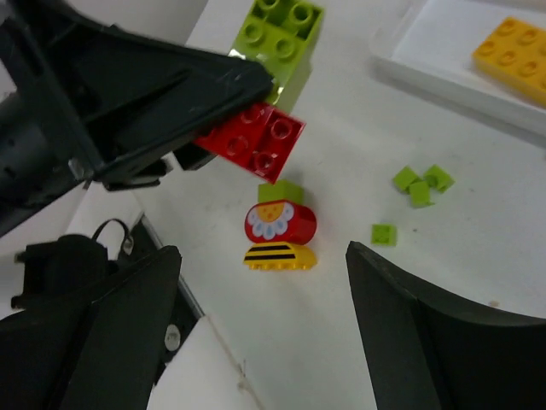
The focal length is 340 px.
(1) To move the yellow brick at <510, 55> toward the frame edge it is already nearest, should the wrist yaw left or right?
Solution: left
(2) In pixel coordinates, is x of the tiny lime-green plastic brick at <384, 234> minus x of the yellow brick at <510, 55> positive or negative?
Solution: negative
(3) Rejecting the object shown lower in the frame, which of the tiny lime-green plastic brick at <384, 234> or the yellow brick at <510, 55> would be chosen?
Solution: the yellow brick
